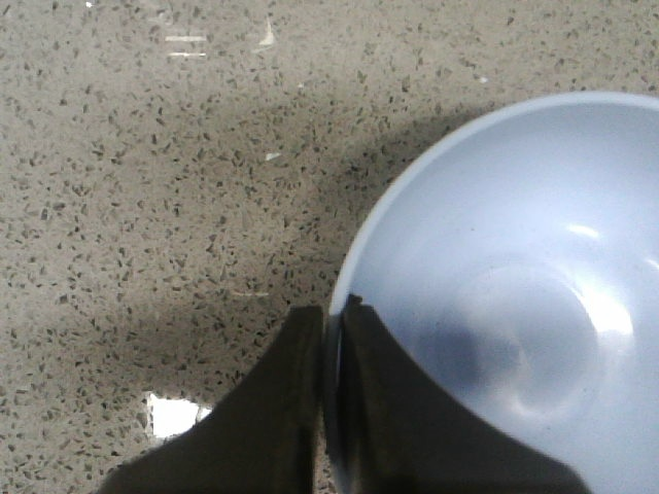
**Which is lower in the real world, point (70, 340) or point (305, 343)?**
Point (70, 340) is lower.

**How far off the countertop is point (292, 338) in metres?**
It's 0.065 meters up.

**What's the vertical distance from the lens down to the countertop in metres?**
The camera is at 0.169 meters.

